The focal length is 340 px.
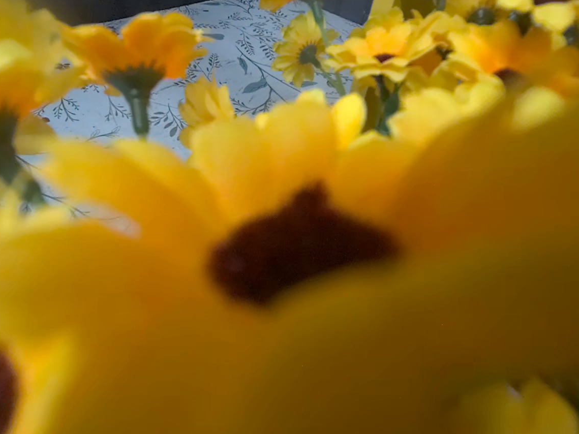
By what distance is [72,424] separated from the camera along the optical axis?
42 mm

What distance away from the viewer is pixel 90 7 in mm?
448

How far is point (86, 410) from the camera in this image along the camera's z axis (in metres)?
0.042

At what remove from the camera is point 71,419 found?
4.1cm

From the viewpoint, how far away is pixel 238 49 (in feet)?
1.343
